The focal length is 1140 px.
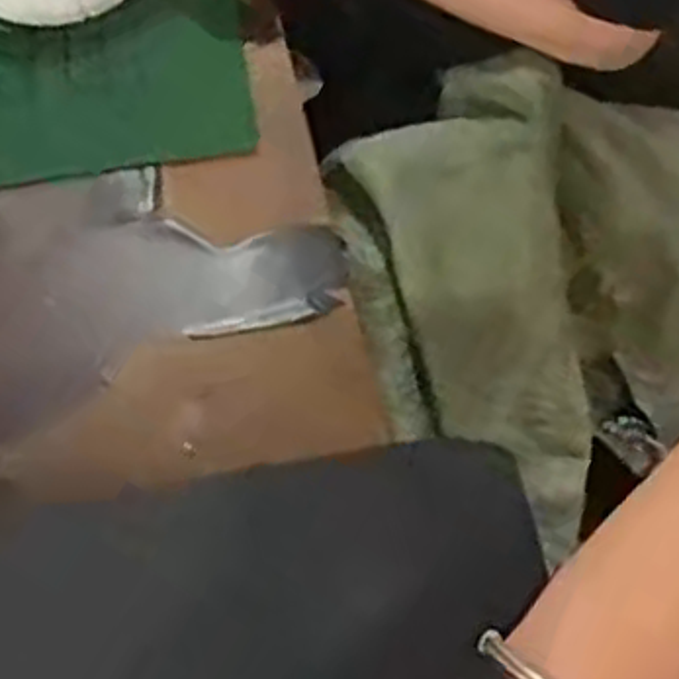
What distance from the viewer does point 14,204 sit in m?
0.83

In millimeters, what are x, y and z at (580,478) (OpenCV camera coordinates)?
(160, 91, 769)

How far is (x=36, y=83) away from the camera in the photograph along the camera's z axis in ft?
2.91

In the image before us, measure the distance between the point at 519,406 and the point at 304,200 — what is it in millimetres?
219

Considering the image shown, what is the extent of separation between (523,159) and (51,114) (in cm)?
36.3

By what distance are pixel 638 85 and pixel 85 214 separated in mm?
734

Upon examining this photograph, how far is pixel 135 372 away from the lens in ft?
2.55

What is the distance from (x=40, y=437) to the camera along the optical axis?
2.466ft

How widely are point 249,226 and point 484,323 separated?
185 mm

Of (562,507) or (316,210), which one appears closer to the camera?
(562,507)

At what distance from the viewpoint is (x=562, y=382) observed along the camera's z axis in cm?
79.7

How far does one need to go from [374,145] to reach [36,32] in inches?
11.82

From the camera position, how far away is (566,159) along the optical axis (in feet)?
2.88

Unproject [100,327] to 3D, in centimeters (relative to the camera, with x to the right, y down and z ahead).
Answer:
(-16.5, -0.9, 79.1)

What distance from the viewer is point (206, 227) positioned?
829mm

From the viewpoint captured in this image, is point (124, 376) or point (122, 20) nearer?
point (124, 376)

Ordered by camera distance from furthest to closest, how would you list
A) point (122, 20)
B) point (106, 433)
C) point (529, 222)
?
point (122, 20) → point (529, 222) → point (106, 433)

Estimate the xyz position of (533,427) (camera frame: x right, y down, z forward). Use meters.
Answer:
(0.131, 0.059, 0.779)

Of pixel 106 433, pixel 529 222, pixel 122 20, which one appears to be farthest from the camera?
pixel 122 20

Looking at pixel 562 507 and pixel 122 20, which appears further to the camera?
pixel 122 20

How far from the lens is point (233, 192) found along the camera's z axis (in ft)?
2.75

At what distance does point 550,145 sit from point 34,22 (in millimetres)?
428

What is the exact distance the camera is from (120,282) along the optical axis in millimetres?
804
